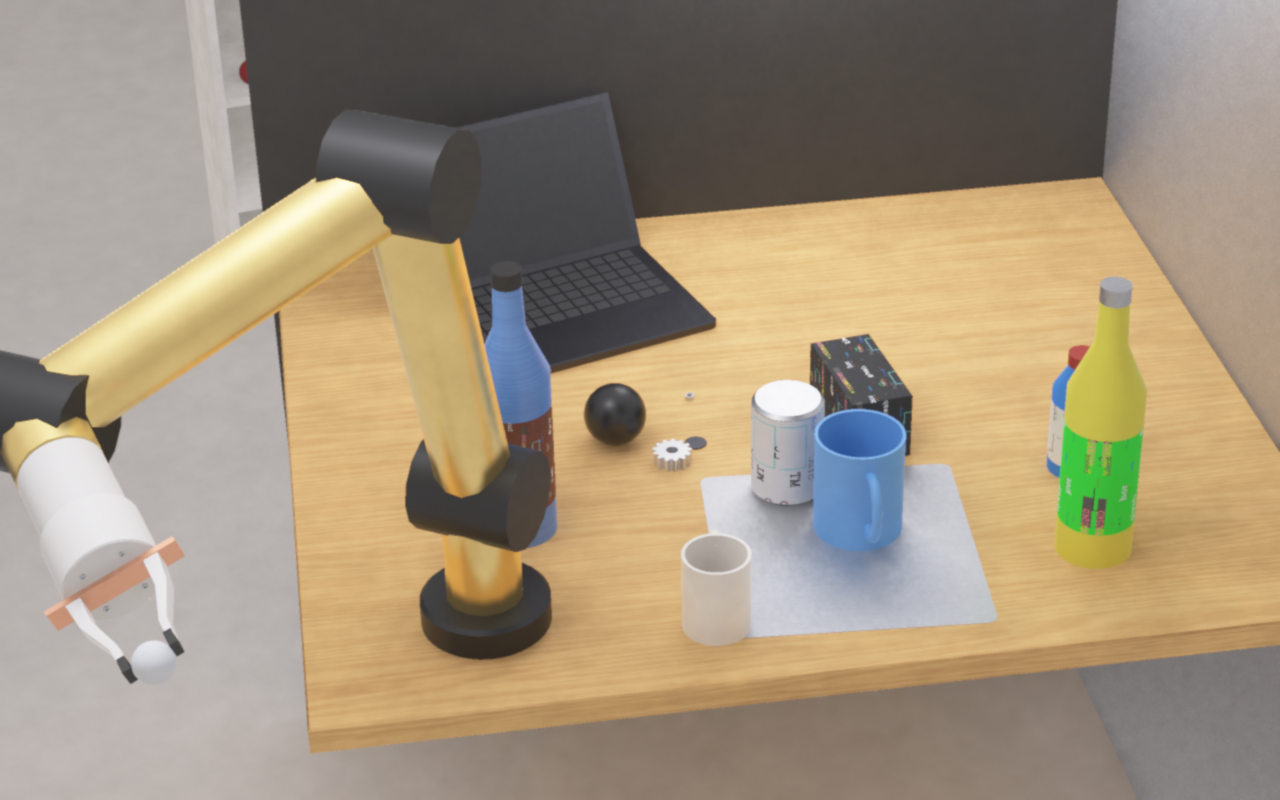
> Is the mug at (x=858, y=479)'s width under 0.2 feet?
no
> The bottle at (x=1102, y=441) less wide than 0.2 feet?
no
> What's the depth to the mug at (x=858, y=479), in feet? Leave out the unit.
8
